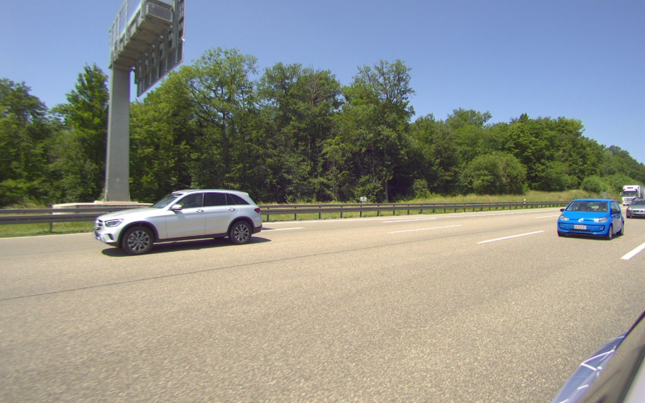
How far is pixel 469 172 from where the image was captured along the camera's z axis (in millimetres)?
79676

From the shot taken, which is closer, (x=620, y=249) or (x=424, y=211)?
(x=620, y=249)

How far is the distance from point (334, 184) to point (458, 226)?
140 feet

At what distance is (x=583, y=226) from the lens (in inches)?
502

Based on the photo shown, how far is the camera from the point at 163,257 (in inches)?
322

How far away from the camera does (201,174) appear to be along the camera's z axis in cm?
5092

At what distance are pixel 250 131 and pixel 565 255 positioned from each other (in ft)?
162

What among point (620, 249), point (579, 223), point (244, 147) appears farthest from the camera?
point (244, 147)

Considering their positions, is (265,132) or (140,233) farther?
(265,132)

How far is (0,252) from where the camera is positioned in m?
8.95

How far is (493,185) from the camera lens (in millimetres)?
74330

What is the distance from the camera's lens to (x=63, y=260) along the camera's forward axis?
781 cm

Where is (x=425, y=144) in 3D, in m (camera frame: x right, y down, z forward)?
(19.84, -10.59, 65.82)

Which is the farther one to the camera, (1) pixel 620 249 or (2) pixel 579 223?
(2) pixel 579 223

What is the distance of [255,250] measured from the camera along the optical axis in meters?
9.14

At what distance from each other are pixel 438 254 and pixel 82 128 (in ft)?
147

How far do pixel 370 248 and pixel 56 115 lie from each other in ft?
193

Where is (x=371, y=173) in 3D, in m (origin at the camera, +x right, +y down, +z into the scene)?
(8.52, -4.69, 59.07)

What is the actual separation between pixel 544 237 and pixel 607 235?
8.99 feet

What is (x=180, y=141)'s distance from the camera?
66165mm

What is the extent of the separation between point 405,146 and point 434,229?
4945 centimetres

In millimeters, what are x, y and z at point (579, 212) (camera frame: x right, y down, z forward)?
(9777, 420, 13046)

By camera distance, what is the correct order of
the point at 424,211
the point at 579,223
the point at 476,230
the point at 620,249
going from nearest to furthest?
1. the point at 620,249
2. the point at 579,223
3. the point at 476,230
4. the point at 424,211
